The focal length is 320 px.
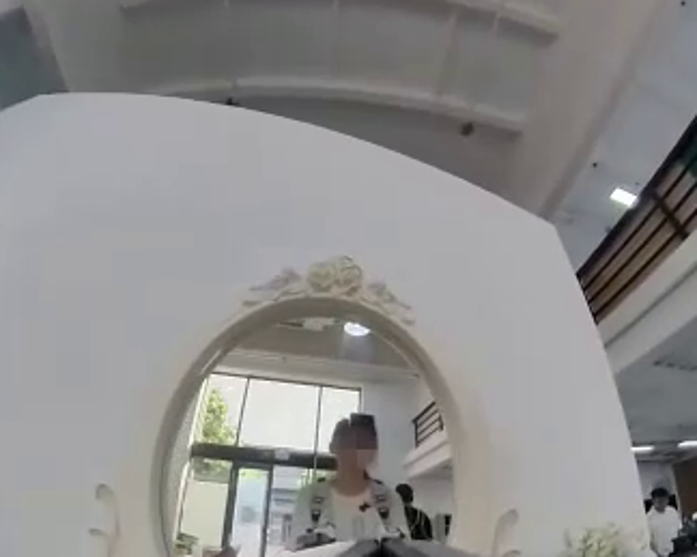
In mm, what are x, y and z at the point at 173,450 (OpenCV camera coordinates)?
(-266, 236, 402)

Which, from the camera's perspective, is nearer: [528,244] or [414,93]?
[528,244]

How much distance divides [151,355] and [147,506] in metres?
0.236

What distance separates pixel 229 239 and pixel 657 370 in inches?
143.51

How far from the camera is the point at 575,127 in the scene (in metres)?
3.147

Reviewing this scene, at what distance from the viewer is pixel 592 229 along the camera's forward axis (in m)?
4.188

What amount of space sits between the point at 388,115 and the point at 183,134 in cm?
362.4

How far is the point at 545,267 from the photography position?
2.748ft

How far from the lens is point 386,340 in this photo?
594 millimetres

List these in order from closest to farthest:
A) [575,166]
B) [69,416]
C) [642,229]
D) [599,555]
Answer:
[599,555] → [69,416] → [642,229] → [575,166]

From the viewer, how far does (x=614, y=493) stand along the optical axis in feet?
1.370

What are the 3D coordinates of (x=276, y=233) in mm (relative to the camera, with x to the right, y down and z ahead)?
(-156, -101, 733)

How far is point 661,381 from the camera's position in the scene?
2432mm

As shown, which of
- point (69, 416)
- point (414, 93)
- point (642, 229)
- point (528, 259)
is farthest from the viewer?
point (414, 93)

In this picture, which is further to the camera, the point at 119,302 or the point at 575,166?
the point at 575,166

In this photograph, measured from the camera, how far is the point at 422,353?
1.774 feet

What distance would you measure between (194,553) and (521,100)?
16.742 ft

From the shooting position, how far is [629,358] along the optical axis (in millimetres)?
2051

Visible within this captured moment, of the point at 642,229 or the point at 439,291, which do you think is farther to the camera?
the point at 642,229

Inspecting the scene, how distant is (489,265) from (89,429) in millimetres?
863

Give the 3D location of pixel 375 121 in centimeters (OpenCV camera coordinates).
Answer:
(32.4, -206.5, 432.9)

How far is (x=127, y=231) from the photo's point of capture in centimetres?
75.2

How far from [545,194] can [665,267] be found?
73.75 inches
